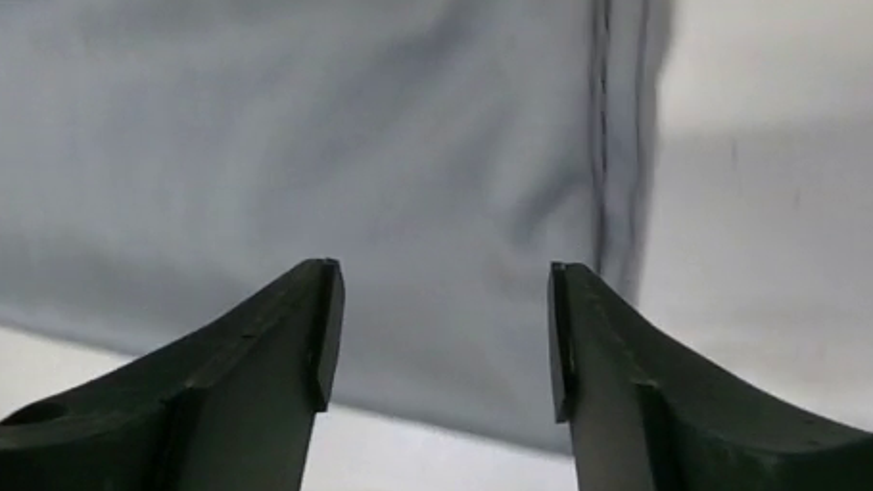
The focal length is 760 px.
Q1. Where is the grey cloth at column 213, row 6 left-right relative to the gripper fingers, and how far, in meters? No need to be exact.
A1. left 0.09m

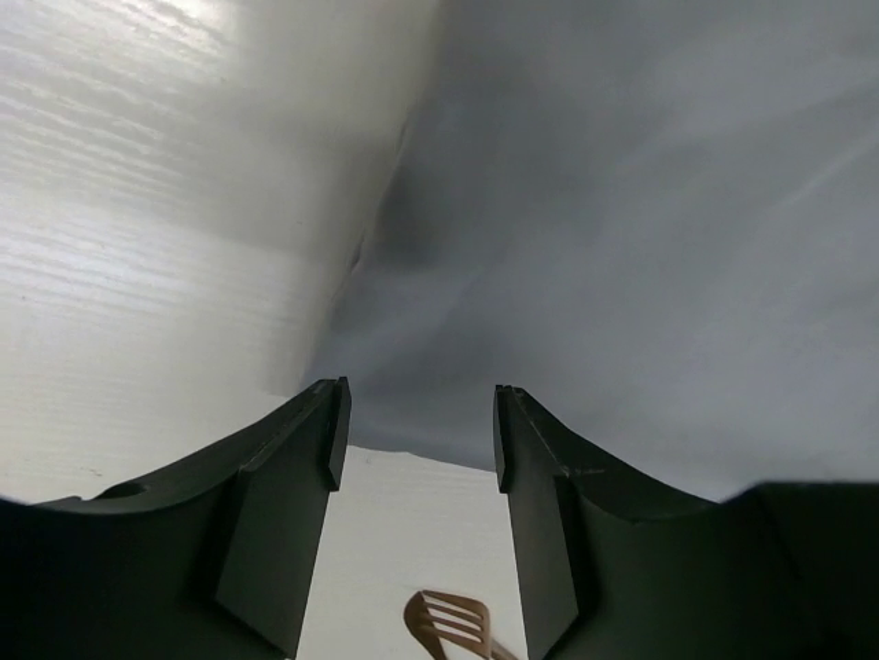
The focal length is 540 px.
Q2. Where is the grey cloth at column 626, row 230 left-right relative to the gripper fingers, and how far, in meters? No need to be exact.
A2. right 0.07m

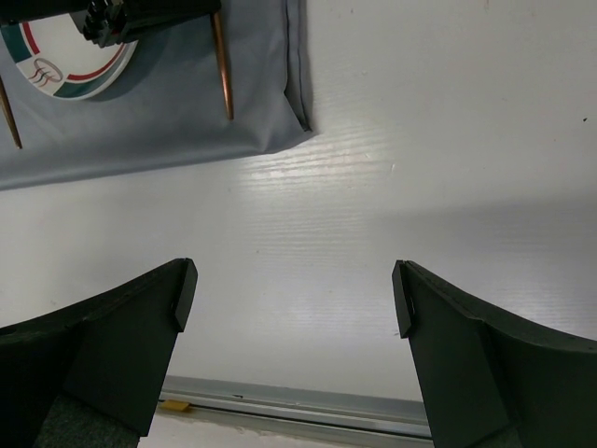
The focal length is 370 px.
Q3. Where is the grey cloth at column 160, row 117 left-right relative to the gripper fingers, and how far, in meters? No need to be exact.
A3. left 0.14m

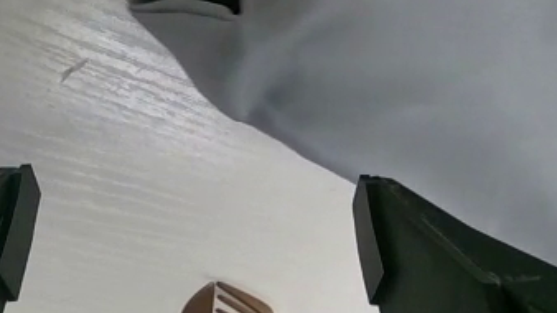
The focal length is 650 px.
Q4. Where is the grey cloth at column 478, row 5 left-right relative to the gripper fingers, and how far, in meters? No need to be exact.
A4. right 0.09m

